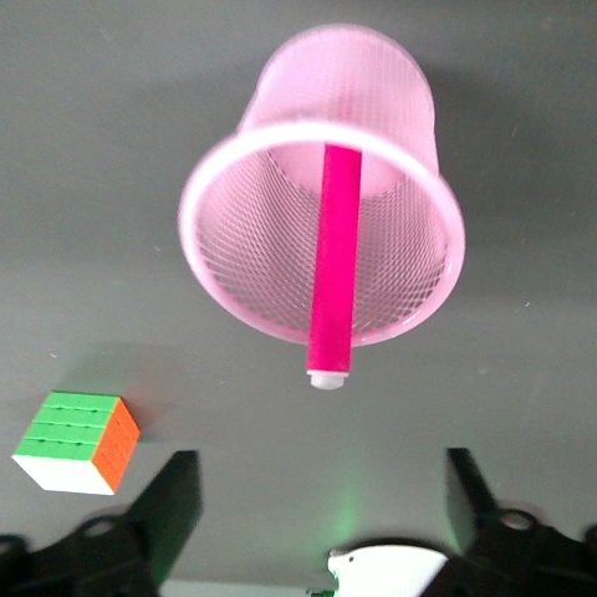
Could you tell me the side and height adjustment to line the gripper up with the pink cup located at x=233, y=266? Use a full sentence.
For the TCP to aim directly at the pink cup located at x=233, y=266, the required in-plane correction is 3.5 cm left and 7.4 cm up.
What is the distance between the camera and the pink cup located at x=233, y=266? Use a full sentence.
The pink cup located at x=233, y=266 has a depth from the camera of 18.0 cm.
